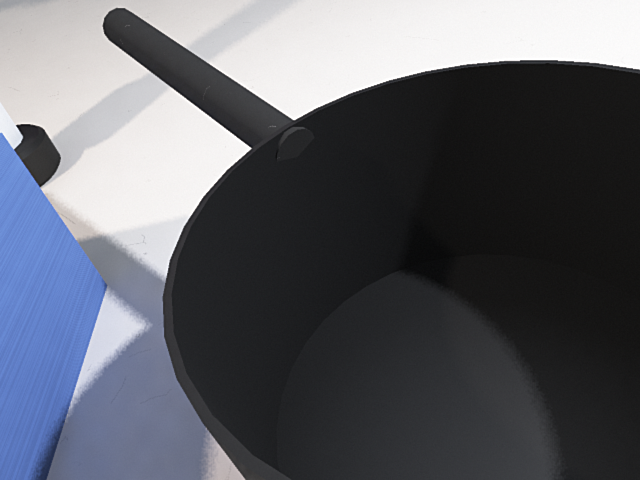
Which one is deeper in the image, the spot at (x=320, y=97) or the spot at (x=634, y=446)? spot at (x=320, y=97)
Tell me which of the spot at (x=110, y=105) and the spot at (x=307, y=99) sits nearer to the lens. spot at (x=307, y=99)
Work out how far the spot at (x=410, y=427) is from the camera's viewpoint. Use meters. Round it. 0.25
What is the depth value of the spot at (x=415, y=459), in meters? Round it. 0.24
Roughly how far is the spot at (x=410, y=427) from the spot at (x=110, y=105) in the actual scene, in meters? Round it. 0.50
